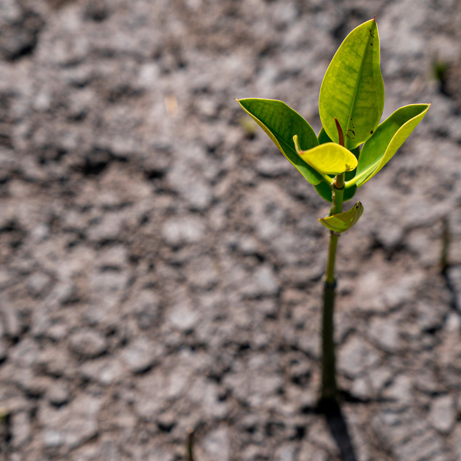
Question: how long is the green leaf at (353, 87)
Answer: 6.2 cm

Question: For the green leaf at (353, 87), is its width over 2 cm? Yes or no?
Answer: Yes

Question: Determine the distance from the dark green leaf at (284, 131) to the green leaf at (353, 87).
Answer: 4.1 cm

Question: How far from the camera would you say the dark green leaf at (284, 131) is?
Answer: 25.5 cm

